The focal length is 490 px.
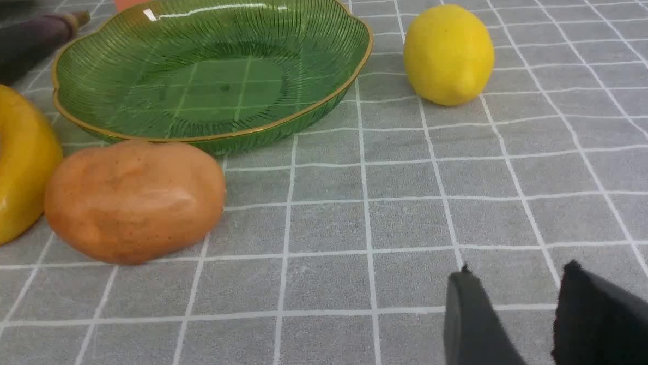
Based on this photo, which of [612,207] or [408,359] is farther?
[612,207]

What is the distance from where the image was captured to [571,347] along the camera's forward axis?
102 millimetres

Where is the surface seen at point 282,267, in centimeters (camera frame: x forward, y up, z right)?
(27.6, -4.7, -2.3)

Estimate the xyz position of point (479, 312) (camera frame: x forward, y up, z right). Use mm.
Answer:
(91, -24, 29)

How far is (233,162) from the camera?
1.142 feet

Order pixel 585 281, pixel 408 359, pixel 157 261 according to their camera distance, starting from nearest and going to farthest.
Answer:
pixel 585 281
pixel 408 359
pixel 157 261

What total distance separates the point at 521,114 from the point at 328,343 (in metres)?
0.23

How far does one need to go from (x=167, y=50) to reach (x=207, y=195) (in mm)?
256

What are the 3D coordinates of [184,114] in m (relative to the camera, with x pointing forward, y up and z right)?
(0.397, 0.054, -0.111)

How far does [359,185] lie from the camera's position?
321 mm

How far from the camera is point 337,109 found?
0.39m

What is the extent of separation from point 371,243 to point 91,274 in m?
0.16

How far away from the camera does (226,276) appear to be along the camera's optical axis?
0.896 ft

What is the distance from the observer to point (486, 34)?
357 millimetres

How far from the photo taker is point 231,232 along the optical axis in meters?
0.30

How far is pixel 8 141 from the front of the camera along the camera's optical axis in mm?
325

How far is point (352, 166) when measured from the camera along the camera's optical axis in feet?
1.10

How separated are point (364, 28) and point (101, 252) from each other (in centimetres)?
26.6

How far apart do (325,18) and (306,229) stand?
237 mm

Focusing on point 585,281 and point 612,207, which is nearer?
point 585,281

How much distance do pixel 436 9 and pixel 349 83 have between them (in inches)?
3.65

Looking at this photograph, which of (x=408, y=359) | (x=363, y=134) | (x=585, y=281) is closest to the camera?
(x=585, y=281)

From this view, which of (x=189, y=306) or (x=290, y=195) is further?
(x=290, y=195)
